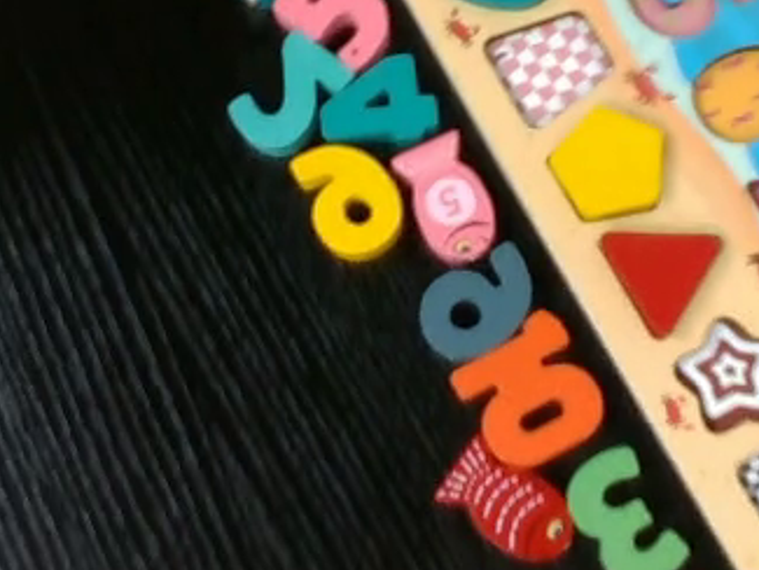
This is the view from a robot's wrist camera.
<question>How far from the camera would you say the red fish @ <519, 510> is in metres? Format: JSON</question>
<answer>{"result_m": 0.416}</answer>
<question>will need to grip the red fish @ <519, 510>, how wide is it
Give it in metres. Format: JSON</question>
<answer>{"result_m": 0.023}</answer>
<question>Compute the real length of the red fish @ <519, 510>. Give it in metres. Format: JSON</question>
<answer>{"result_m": 0.039}</answer>
